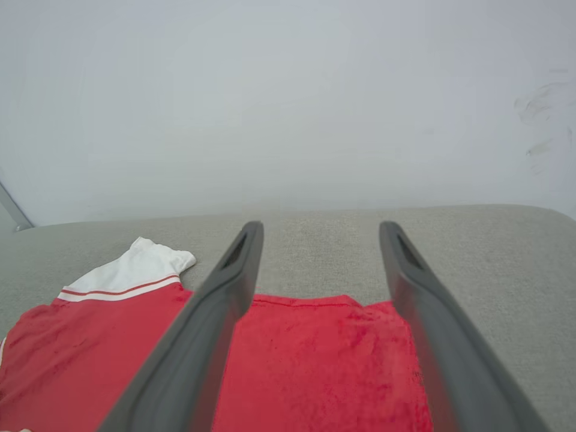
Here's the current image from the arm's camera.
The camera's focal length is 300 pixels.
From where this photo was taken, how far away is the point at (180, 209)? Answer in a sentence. Relative to the camera, the point at (180, 209) sits at a depth of 81.0 cm.
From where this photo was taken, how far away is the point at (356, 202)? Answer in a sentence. Relative to the camera, the point at (356, 202) sits at a depth of 68.3 cm.
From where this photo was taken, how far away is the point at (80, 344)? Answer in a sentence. Relative to the camera, the point at (80, 344) sits at a depth of 33.2 cm.
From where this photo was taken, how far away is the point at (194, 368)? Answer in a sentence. Relative to the camera, the point at (194, 368) sits at a depth of 6.3 cm.
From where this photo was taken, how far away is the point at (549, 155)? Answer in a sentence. Relative to the camera, the point at (549, 155) sits at a depth of 53.0 cm.
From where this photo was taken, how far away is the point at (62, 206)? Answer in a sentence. Relative to the camera, the point at (62, 206) sits at a depth of 91.7 cm.
